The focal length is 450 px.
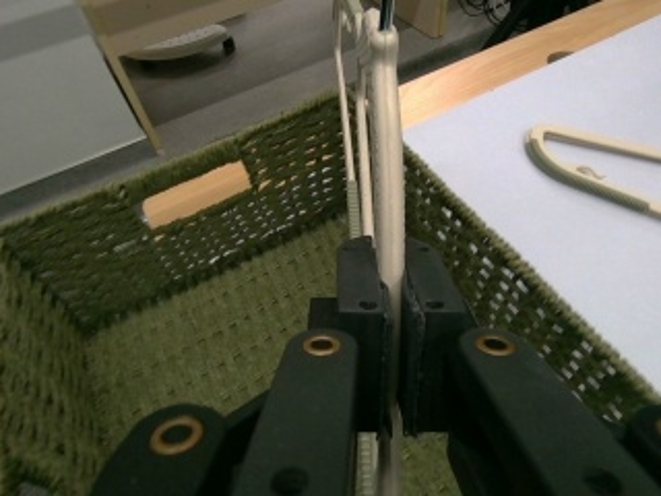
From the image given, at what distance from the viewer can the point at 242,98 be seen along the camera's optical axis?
5.294 feet

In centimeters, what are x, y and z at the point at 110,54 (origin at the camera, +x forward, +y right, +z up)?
(122.8, -60.3, 52.9)

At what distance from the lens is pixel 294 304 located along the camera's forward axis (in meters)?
0.354

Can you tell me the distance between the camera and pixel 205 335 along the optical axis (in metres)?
0.346

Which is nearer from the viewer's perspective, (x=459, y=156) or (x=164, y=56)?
(x=459, y=156)

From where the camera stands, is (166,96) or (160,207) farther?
(166,96)

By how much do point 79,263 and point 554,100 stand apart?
1.605ft

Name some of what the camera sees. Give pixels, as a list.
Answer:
- hanger (387, 156)

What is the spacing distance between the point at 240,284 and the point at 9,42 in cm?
112.2

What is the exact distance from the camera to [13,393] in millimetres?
220

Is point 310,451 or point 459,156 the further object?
point 459,156

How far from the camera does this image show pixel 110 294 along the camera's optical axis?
0.345 metres

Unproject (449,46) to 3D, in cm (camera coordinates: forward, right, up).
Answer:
(171.6, 45.8, 77.7)

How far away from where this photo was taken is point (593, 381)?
0.687ft

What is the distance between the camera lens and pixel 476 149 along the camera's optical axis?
1.481 ft

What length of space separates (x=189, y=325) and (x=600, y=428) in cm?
33.2

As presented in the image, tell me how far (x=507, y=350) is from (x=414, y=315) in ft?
0.055

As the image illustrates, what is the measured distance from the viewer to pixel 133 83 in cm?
174.3
